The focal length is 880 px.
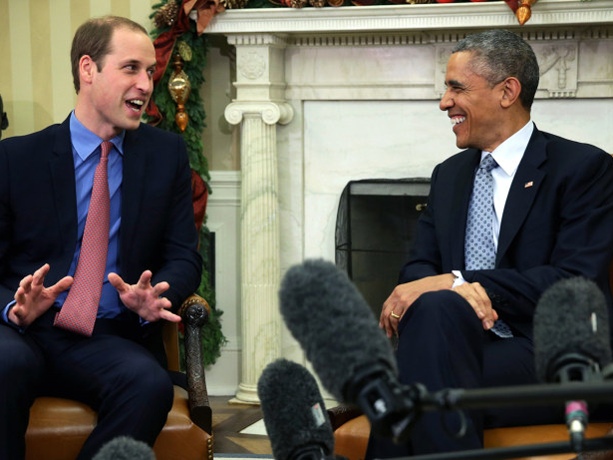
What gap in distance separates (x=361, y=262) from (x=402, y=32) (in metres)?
1.07

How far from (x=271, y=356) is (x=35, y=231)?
1.93m

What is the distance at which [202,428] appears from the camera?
211 centimetres

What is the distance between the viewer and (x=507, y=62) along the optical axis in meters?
2.39

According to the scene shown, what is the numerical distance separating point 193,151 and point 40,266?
1.72 m

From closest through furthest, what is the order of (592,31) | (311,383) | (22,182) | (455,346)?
(311,383) → (455,346) → (22,182) → (592,31)

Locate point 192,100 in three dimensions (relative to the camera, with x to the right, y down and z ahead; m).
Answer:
(-0.52, -0.59, 4.02)

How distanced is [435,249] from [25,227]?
3.72 feet

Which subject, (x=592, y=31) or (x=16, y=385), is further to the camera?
(x=592, y=31)

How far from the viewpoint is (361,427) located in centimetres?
203

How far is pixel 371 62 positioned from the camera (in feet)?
13.2

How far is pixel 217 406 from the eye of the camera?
4083 millimetres

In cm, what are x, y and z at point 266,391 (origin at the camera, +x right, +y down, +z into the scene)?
(-6, 23, 126)

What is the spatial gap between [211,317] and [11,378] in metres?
2.18

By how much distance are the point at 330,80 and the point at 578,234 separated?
2105 millimetres

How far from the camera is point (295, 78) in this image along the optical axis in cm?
411

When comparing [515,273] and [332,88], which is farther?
[332,88]

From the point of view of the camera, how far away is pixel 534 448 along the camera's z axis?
710mm

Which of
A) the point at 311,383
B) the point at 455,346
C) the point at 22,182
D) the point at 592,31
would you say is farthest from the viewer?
the point at 592,31

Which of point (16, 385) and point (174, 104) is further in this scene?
point (174, 104)

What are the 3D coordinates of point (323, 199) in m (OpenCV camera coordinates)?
(0.08, -0.15, 4.18)

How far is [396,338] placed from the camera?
242cm

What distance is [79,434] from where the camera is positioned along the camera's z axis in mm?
2042
